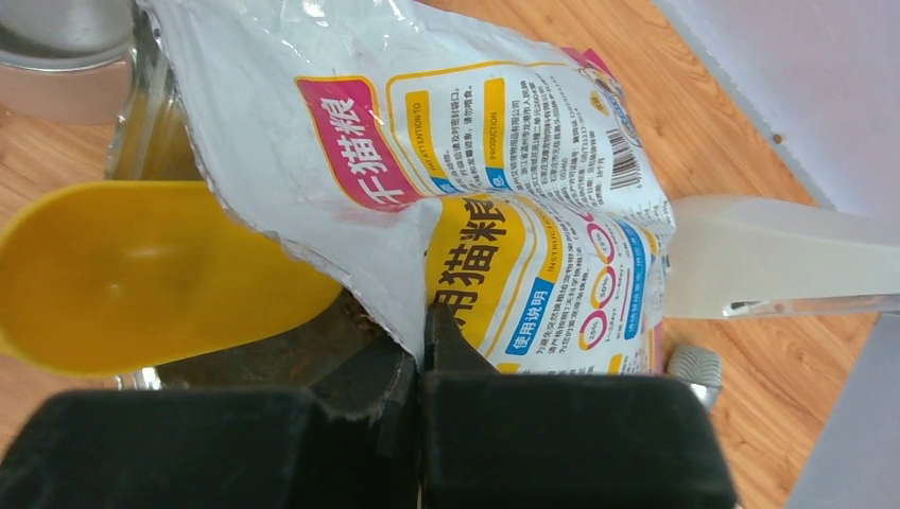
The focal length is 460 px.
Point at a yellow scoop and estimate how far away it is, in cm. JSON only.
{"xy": [144, 285], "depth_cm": 15.2}
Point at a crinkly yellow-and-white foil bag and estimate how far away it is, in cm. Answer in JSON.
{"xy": [417, 142], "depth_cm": 17.0}
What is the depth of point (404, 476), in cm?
8.0
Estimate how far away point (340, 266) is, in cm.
10.5
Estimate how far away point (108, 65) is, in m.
0.248
